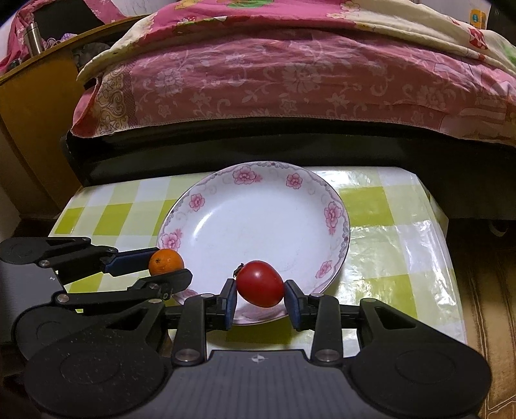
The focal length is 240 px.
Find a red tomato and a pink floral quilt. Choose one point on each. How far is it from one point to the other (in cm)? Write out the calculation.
Red tomato: at (258, 282), depth: about 13.5 cm
Pink floral quilt: at (344, 74), depth: about 21.4 cm
Offset across the image: about 22.3 cm
Depth offset = 21.4 - 13.5 = 7.9 cm
Distance = sqrt(offset across the image^2 + depth offset^2) = sqrt(22.3^2 + 7.9^2) = 23.7 cm
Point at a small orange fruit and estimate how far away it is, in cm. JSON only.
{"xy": [165, 261], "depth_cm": 17.7}
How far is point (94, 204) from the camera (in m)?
0.325
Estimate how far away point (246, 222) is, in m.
0.254
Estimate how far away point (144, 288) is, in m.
0.134
